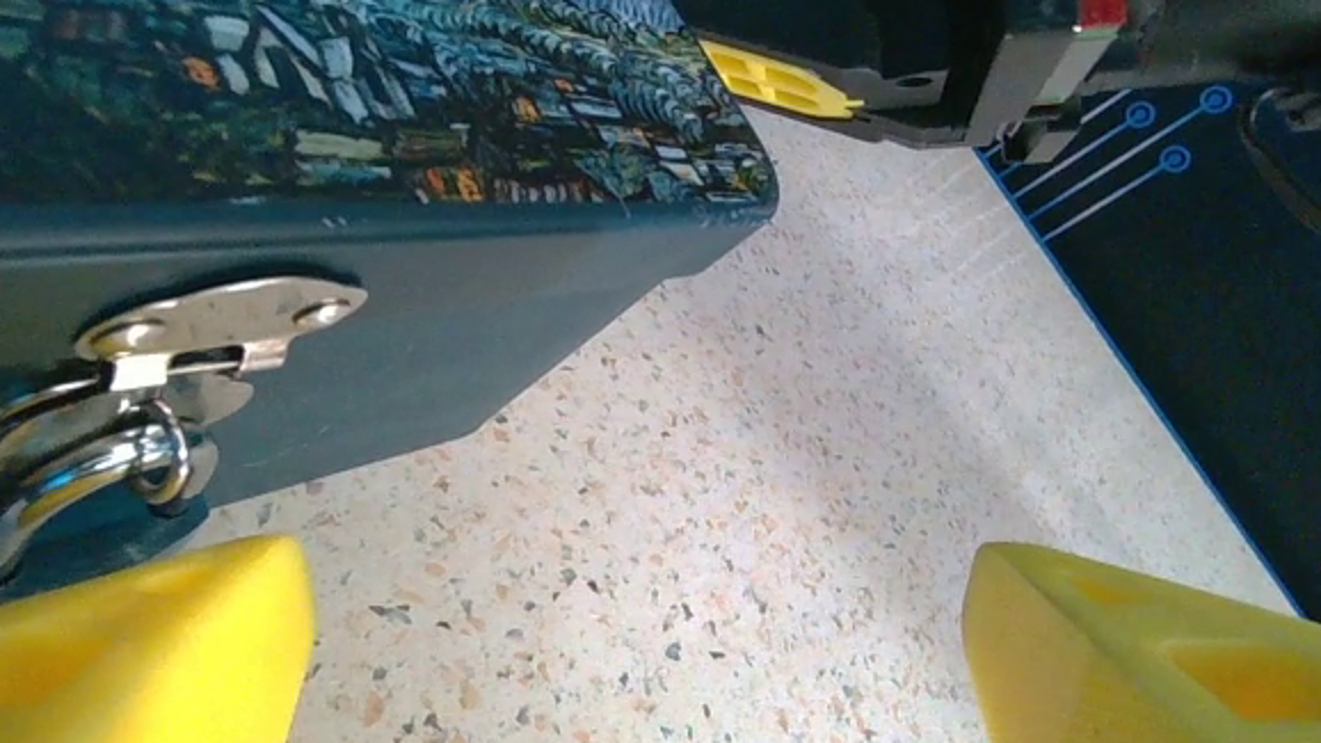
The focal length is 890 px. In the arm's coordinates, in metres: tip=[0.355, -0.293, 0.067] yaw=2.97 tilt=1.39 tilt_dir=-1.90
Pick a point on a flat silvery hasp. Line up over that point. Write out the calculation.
Flat silvery hasp: at (218, 325)
Spot straight below the gripper: (365, 739)
Gap right in the image ≈ -0.050 m
Gap up in the image ≈ 0.000 m
Image right, in the arm's axes = (cos(yaw), sin(yaw)) = (cos(2.97), sin(2.97)) = (-0.985, 0.171)
Image up, in the arm's axes = (-sin(yaw), cos(yaw)) = (-0.171, -0.985)
Move = gap right × image right + gap up × image up = -0.050 × (-0.985, 0.171) + 0.000 × (-0.171, -0.985) = (0.049, -0.009) m
Goal = tip + move = (0.355, -0.293) + (0.049, -0.009) = (0.404, -0.302) m
Distance to move = √(0.049² + (-0.009)²) = 0.050 m
Already lined up (within 0.02 m)? 0.050 ≥ 0.02, so no
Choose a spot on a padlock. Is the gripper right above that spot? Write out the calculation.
Padlock: at (71, 490)
Spot straight below the gripper: (365, 739)
Gap right in the image ≈ -0.052 m
Gap up in the image ≈ -0.006 m (measured parallel to the ground, though from here the point appears above the landing spot)
Image right, in the arm's axes = (cos(yaw), sin(yaw)) = (cos(2.97), sin(2.97)) = (-0.985, 0.171)
Image up, in the arm's axes = (-sin(yaw), cos(yaw)) = (-0.171, -0.985)
Move = gap right × image right + gap up × image up = -0.052 × (-0.985, 0.171) + (-0.006) × (-0.171, -0.985) = (0.052, -0.003) m
Goal = tip + move = (0.355, -0.293) + (0.052, -0.003) = (0.407, -0.296) m
Distance to move = √(0.052² + (-0.003)²) = 0.052 m
Lined up (within 0.02 m)? 0.052 ≥ 0.02, so no
